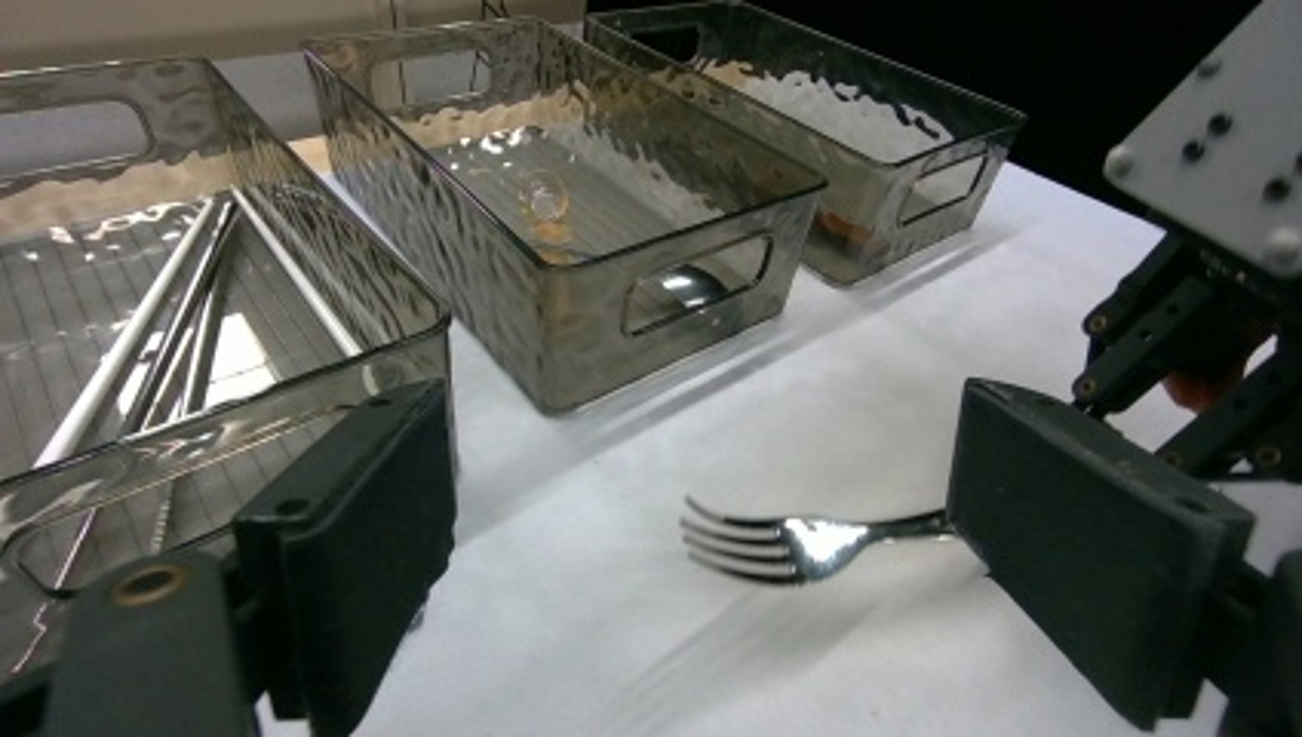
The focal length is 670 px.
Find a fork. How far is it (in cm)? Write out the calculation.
Pixel: (784, 551)
Opposite edges: (816, 581), (820, 516)
Size in the image = √((820 - 816)² + (581 - 516)²) = 65 px
True size ≈ 2.4 cm
Distance from the camera = focal length · true size / size in the image = 670 · 2.4 / 65 = 24.7 cm
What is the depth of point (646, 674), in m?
0.205
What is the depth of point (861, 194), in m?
0.343
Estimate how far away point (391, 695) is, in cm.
19.2
